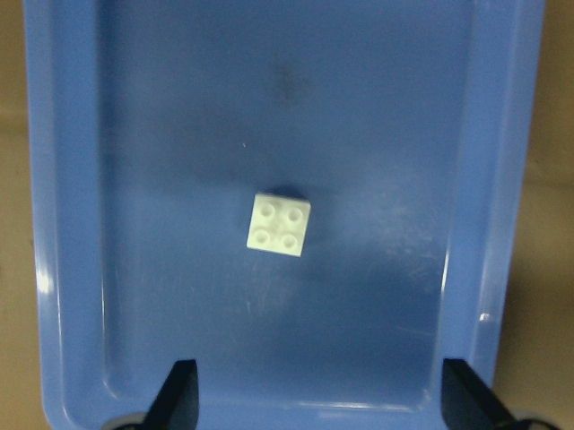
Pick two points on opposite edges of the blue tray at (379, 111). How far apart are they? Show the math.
Physical size ≈ 25.0 cm
Edge pixels: (34, 215), (515, 215)
Size in the image = 515 − 34 = 481 px
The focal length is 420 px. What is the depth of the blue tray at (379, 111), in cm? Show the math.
Depth = focal length × physical size ÷ size in the image = 420 × 25.0 ÷ 481 = 21.8 cm
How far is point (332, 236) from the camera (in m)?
0.249
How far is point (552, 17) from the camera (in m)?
0.224
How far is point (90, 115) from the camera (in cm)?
23.0
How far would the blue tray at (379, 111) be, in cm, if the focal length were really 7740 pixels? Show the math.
Depth = focal length × physical size ÷ size in the image = 7740 × 25.0 ÷ 481 = 402.3 cm
